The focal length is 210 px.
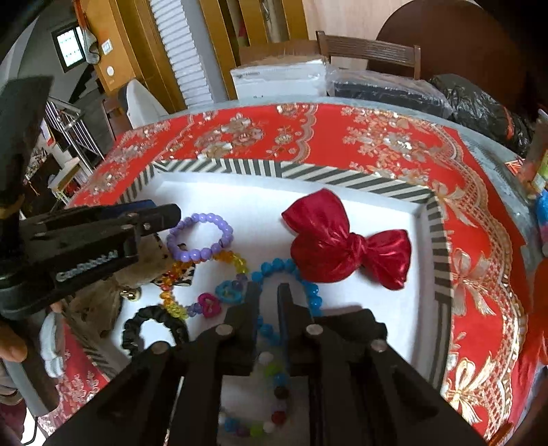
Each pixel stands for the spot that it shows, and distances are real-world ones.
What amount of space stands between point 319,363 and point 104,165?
0.604 metres

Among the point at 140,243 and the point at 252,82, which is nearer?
the point at 140,243

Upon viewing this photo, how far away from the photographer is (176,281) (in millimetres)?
167

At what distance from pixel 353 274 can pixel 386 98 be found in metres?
0.460

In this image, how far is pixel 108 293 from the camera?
0.146 m

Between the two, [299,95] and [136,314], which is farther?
[299,95]

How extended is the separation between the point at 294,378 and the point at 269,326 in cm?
4.1

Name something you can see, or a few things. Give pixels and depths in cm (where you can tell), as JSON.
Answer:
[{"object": "red satin pouch", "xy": [329, 240], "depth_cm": 14.2}, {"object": "multicoloured bead string", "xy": [277, 395]}, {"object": "purple bead bracelet", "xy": [206, 218]}, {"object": "blue bead bracelet", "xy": [312, 295]}, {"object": "amber bead bracelet", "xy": [226, 256]}, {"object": "tan pouch", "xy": [151, 261], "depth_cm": 15.7}]

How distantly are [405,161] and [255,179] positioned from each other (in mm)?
199

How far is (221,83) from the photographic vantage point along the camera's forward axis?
0.917 metres

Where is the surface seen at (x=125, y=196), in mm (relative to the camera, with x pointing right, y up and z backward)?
(-173, 48, -217)

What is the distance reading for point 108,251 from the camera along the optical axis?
73 mm

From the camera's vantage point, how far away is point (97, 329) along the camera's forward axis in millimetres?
137

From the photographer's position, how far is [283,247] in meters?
0.174

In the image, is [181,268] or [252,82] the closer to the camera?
[181,268]

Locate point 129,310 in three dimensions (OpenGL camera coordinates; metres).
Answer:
(-0.129, -0.072, -0.161)

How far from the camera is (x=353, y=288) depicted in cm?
14.2

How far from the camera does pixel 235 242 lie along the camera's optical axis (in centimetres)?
18.5
